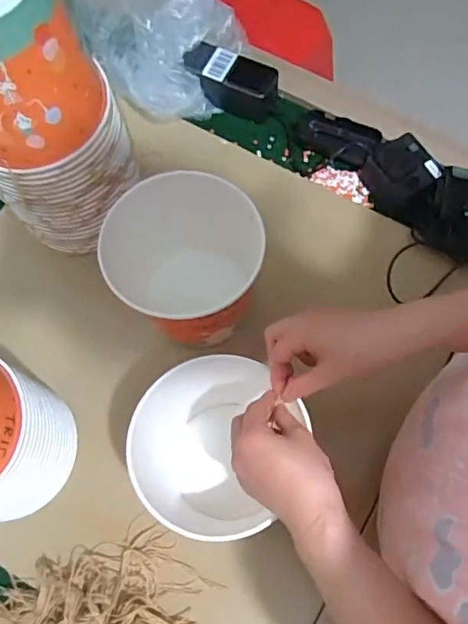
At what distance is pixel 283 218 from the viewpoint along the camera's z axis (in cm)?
66.5

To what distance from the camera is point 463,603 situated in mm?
253

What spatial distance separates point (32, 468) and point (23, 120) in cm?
33.9

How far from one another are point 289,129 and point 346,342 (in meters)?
0.432

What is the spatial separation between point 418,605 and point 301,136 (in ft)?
1.995

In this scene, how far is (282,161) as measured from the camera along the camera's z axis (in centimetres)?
72.1

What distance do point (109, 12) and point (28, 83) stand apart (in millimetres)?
330

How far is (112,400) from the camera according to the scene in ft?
2.071

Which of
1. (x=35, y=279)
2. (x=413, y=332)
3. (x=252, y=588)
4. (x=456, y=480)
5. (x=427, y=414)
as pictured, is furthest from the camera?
(x=35, y=279)

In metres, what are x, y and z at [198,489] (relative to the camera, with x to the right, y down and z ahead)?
(-0.039, 0.199, 0.536)

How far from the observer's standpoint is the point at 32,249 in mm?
659

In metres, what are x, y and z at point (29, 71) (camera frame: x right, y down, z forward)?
(-0.167, -0.193, 0.463)

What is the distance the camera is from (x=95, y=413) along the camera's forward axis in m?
0.620

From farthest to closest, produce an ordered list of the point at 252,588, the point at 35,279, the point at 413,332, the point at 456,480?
1. the point at 35,279
2. the point at 252,588
3. the point at 413,332
4. the point at 456,480

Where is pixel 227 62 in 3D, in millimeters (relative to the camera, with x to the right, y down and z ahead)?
(-6, -320, 724)

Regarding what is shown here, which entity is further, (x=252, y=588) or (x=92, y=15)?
(x=92, y=15)

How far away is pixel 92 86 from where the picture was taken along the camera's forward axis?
524 mm

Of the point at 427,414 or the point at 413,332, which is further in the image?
the point at 427,414

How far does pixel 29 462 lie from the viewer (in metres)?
0.532

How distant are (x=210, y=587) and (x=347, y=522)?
24.4 cm

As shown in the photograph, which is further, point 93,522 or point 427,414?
point 93,522

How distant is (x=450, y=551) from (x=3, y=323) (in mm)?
560

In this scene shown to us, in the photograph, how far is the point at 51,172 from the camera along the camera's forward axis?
545 millimetres
